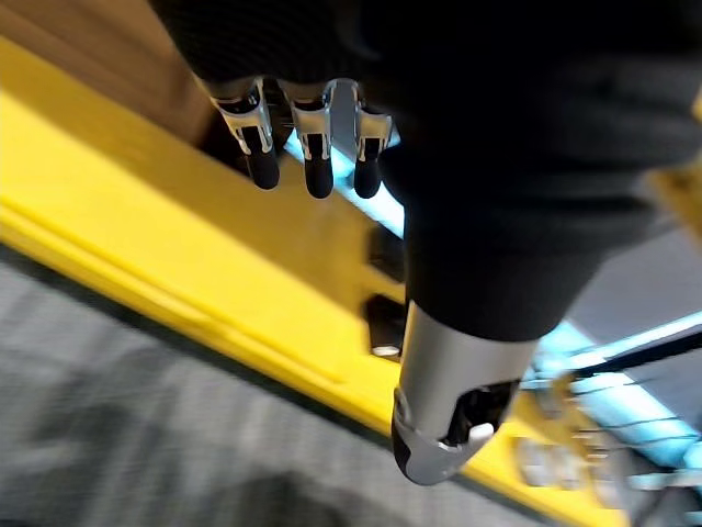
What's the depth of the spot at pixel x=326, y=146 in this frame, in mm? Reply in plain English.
The distance from the camera to the spot at pixel x=326, y=146 is 170 mm.

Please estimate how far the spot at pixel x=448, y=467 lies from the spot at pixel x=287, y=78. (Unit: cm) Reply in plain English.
The spot at pixel x=448, y=467 and the spot at pixel x=287, y=78 are 15.3 cm apart.

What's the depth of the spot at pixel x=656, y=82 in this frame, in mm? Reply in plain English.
The estimated depth of the spot at pixel x=656, y=82 from the camera is 46 mm.

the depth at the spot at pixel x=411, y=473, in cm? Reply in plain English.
The distance between the lens and the spot at pixel x=411, y=473 is 15.2 cm.

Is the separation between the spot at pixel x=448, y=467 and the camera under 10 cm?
no

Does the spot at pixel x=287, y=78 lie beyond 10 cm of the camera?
no

